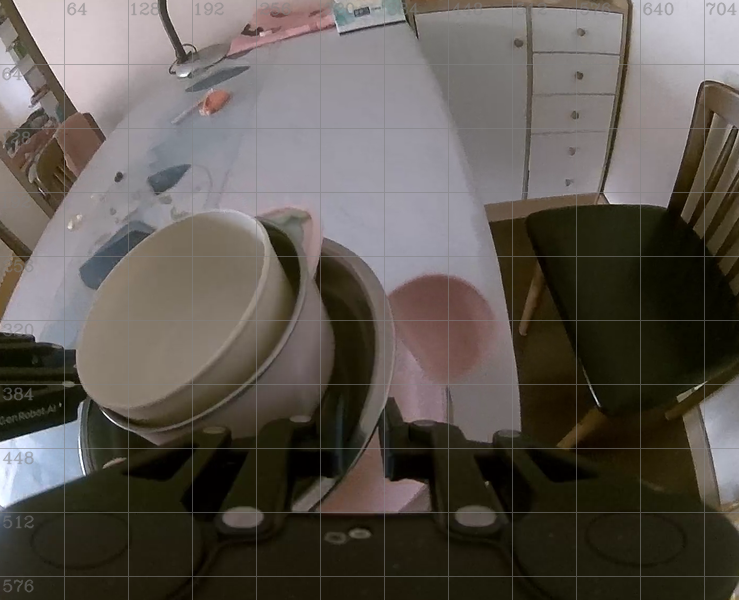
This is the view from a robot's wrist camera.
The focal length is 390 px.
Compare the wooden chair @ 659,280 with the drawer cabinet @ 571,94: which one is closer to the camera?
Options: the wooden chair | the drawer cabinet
the wooden chair
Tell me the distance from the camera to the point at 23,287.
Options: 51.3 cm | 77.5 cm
51.3 cm
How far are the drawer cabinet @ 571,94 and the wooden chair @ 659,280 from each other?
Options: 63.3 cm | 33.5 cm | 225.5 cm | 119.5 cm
63.3 cm
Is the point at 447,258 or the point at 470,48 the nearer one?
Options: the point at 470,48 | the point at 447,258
the point at 447,258
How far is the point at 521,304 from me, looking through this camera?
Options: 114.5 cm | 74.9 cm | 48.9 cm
114.5 cm
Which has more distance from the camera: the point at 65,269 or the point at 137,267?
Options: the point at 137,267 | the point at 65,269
the point at 65,269
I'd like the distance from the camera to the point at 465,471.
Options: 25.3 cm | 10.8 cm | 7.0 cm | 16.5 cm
7.0 cm
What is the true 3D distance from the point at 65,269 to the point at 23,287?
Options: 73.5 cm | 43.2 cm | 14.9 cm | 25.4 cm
14.9 cm
